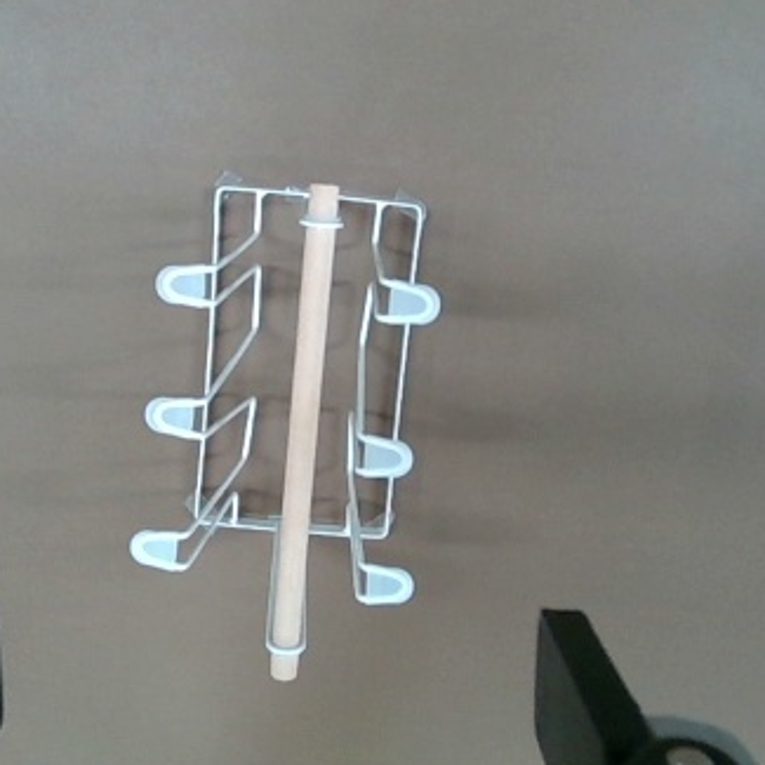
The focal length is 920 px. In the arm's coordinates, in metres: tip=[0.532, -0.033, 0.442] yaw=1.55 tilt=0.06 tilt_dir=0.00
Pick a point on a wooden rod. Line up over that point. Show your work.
Wooden rod: pixel (321, 220)
Spot straight below the gripper: (303, 369)
Offset right in the image ≈ 0.011 m
Offset up in the image ≈ 0.069 m
Image right, in the arm's axes = (cos(yaw), sin(yaw)) = (cos(1.55), sin(1.55)) = (0.021, 1.000)
Image up, in the arm's axes = (-sin(yaw), cos(yaw)) = (-1.000, 0.021)
Move = offset right × image right + offset up × image up = 0.011 × (0.021, 1.000) + 0.069 × (-1.000, 0.021) = (-0.069, 0.012) m
New position = tip + move = (0.532, -0.033) + (-0.069, 0.012) = (0.463, -0.021) m
Length of the move = √((-0.069)² + 0.012²) = 0.070 m
Lined up already (within 0.02 m)? 0.070 ≥ 0.02, so no
